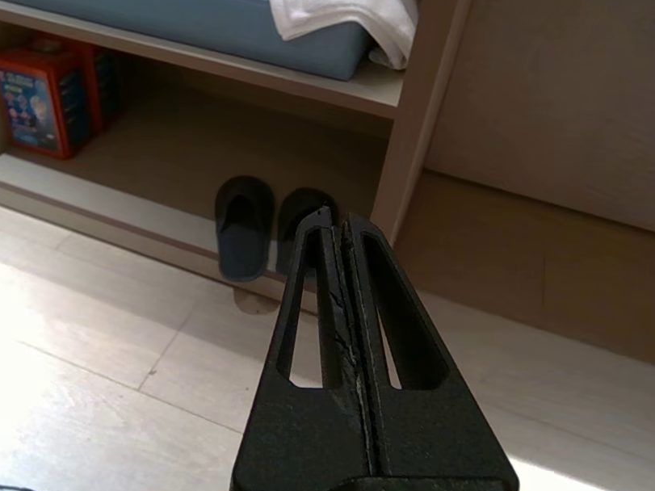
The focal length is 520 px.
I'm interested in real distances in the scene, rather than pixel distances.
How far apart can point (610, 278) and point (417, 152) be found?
63.9 cm

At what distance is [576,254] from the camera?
112.8cm

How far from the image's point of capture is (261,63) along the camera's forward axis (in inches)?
26.80

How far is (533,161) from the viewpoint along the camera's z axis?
1181 mm

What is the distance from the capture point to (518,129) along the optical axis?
1143mm

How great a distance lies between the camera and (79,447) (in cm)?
71.8

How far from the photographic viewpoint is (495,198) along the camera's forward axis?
4.016 feet

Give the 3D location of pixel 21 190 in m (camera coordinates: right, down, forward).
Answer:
(-0.598, -0.108, 0.978)

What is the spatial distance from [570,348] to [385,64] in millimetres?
614

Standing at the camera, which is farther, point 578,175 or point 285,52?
point 578,175

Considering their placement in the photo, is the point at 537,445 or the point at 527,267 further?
the point at 527,267

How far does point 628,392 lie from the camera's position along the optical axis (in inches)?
35.67

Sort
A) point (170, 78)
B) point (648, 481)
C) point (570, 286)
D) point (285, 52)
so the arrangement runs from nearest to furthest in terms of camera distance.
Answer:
point (285, 52) < point (648, 481) < point (570, 286) < point (170, 78)

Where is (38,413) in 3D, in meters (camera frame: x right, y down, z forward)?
(-0.429, 0.249, 0.745)

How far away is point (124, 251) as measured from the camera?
0.99 metres

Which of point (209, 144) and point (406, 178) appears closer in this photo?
point (406, 178)

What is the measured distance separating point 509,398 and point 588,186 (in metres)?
0.57

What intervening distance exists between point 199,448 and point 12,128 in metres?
0.76

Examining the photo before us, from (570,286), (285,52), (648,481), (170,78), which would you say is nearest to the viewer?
(285,52)

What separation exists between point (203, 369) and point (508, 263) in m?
0.65

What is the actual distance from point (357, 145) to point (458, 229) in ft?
0.97

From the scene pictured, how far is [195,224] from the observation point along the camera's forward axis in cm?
95.9

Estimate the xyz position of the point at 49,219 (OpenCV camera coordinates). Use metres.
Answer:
(-0.556, -0.053, 1.007)
